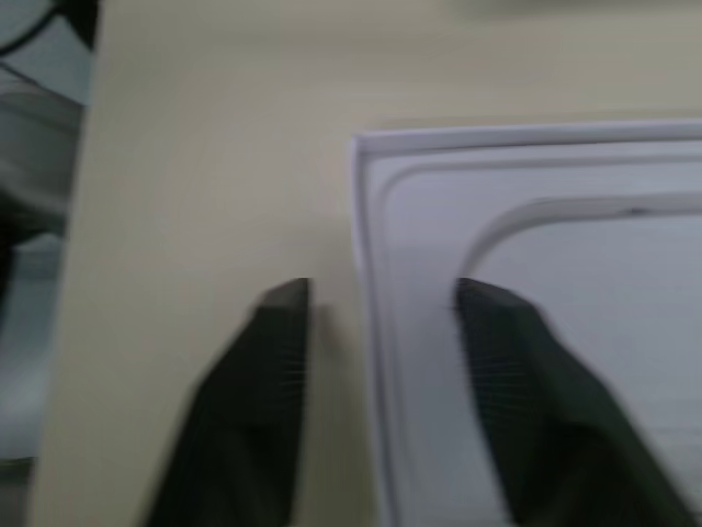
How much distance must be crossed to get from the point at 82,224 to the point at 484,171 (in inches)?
4.56

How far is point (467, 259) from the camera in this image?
0.372 feet

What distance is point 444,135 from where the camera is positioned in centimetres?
12.2

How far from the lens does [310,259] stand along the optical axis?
0.108 meters

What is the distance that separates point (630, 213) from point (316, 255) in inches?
3.48

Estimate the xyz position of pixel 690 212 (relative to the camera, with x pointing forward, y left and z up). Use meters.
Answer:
(0.120, -0.097, 0.014)

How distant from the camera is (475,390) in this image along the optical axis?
88mm

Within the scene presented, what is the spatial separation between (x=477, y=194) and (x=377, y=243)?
3.3 cm

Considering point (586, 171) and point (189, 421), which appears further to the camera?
point (586, 171)

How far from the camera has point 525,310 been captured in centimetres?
7.7

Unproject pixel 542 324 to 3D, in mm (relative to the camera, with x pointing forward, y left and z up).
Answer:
(75, -34, -11)

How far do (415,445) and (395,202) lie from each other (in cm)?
6.1

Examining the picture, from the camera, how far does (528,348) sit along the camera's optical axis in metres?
0.070

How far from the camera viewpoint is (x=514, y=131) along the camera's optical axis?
0.122 meters

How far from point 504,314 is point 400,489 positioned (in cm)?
4.3

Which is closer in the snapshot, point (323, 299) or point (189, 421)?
point (189, 421)

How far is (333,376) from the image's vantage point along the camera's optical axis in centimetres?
9.8

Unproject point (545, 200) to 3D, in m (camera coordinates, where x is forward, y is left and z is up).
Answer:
(0.119, -0.055, 0.017)

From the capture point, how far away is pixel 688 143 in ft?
0.417

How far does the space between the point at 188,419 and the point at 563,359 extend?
59mm
